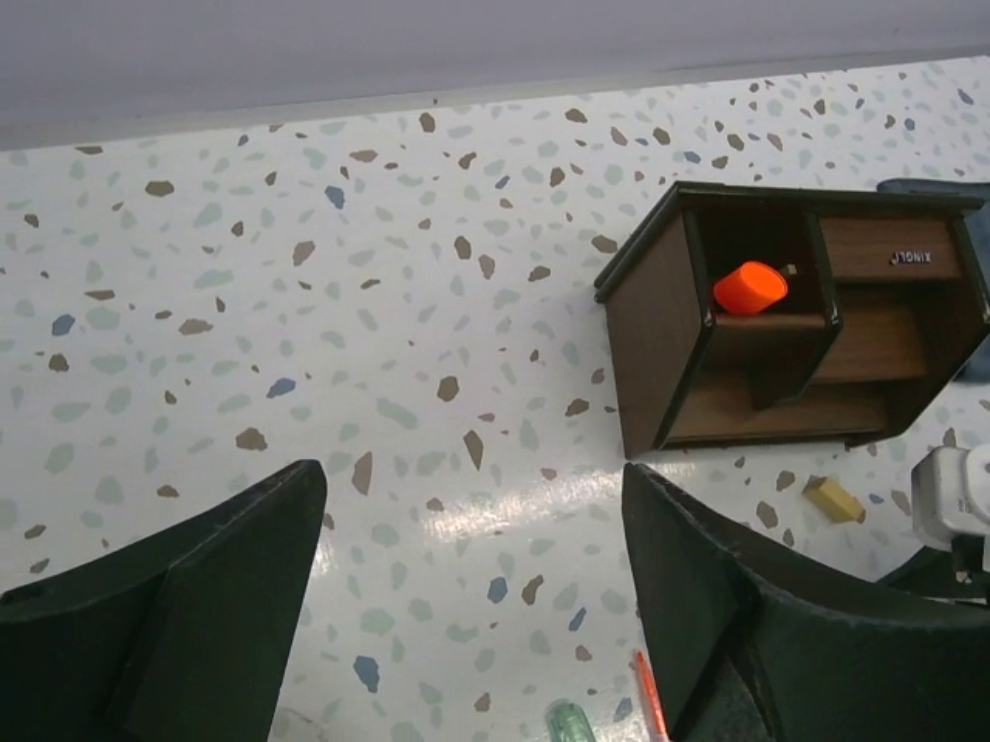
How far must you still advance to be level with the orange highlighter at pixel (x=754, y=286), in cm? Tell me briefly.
Looks like 15.2cm.
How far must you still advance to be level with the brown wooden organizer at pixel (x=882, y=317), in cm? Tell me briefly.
Looks like 20.3cm.
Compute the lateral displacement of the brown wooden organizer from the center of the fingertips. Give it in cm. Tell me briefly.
Approximately 25.3cm right.
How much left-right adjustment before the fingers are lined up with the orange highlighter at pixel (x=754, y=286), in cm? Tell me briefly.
13.4cm right or so.
